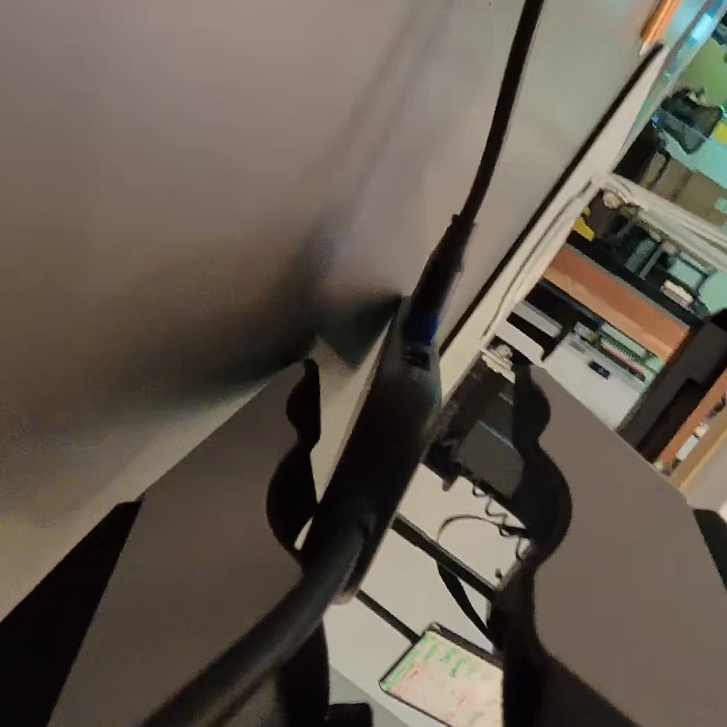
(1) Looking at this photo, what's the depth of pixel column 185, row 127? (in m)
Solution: 0.074
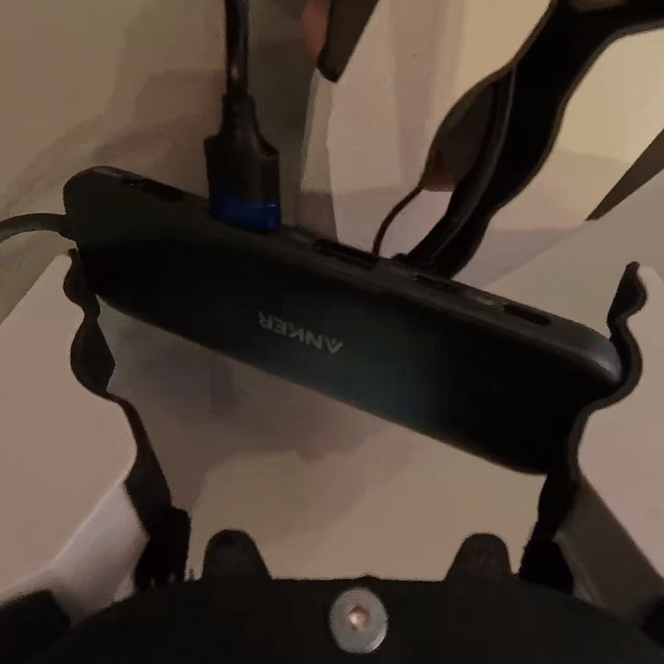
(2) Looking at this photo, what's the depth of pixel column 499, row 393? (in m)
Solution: 0.092
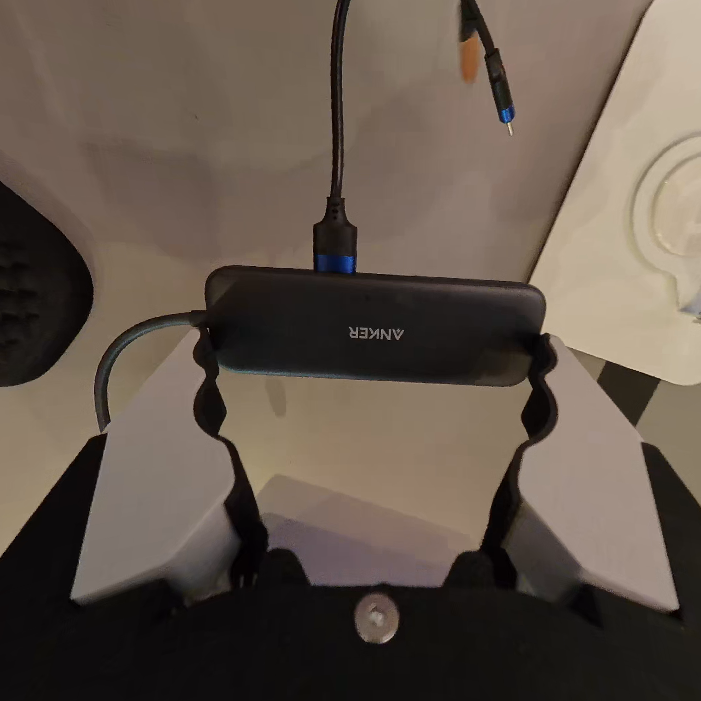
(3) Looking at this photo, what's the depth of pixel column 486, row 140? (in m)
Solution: 0.241
